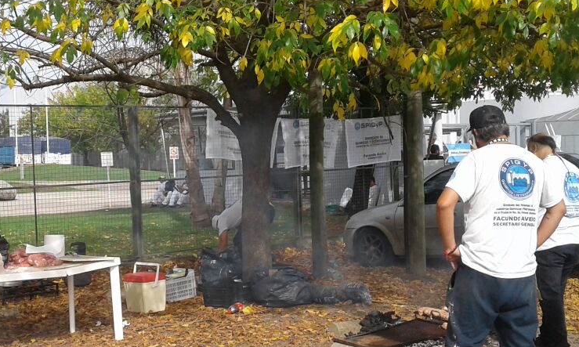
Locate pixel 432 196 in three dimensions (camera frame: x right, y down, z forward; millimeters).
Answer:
(1990, 328, 11832)

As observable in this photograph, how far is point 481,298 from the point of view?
4893mm

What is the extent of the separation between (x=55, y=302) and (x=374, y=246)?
4.60m

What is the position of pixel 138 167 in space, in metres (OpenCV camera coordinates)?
(-2.08, -0.09, 11.42)

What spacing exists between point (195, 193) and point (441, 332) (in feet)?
20.3

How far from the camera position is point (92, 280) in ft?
35.4

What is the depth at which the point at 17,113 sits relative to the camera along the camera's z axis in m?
10.5

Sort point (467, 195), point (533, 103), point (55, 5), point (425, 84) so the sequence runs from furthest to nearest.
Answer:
point (533, 103) > point (425, 84) > point (55, 5) > point (467, 195)

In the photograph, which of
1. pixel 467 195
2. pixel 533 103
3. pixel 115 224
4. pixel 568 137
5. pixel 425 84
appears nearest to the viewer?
pixel 467 195

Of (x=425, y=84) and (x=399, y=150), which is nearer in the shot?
(x=425, y=84)

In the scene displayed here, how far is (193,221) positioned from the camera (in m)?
12.6

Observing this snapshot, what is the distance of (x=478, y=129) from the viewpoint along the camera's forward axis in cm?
513

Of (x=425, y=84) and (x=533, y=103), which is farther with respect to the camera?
(x=533, y=103)

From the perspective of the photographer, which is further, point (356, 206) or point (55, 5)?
point (356, 206)

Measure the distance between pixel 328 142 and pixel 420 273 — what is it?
3003 millimetres

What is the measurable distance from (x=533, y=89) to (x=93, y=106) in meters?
11.3

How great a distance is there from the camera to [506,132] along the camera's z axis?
16.9 feet

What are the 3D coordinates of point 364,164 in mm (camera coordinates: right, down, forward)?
(1092, -137, 12341)

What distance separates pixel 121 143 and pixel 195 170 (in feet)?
4.96

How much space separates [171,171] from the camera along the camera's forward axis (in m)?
12.1

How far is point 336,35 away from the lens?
6.96 meters

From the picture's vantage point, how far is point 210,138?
11021 millimetres

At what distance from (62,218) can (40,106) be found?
101 inches
